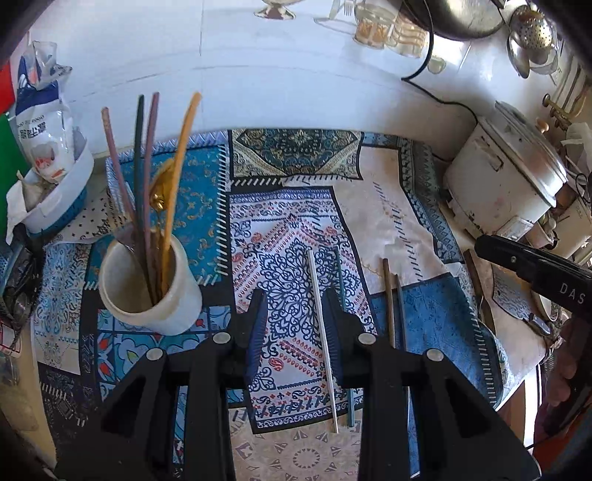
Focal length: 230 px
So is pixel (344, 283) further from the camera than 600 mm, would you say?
No
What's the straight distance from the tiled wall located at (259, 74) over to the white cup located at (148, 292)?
Looks like 331 mm.
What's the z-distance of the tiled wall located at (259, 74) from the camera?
Around 274 mm.
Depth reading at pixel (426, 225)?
Close to 387 mm.
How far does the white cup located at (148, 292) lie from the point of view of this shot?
208 mm.
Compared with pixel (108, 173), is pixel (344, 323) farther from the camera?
No
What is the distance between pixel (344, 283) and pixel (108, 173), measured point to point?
They're about 409 mm apart.
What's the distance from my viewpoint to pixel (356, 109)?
349 mm or so.
